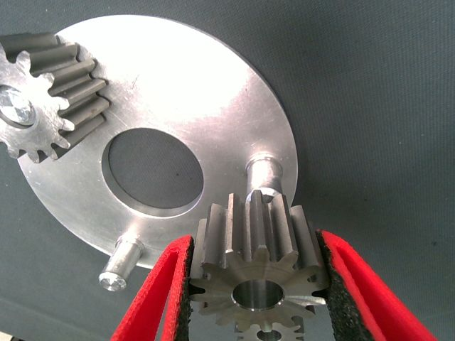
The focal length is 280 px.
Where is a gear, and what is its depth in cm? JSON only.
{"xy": [51, 106], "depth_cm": 8.9}
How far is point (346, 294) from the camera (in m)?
0.068
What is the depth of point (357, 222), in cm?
14.7
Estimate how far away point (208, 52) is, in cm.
10.2
